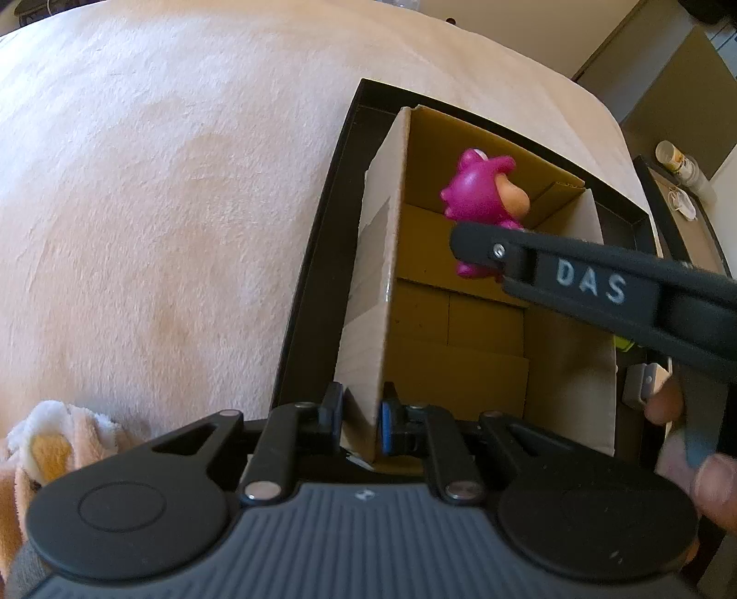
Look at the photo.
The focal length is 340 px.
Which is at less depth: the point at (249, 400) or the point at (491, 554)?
The point at (491, 554)
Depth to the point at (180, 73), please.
Approximately 0.27 m
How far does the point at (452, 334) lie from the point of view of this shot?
Approximately 0.23 m
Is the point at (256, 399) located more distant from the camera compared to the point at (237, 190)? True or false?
False
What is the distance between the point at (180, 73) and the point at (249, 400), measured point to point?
Approximately 0.34 m
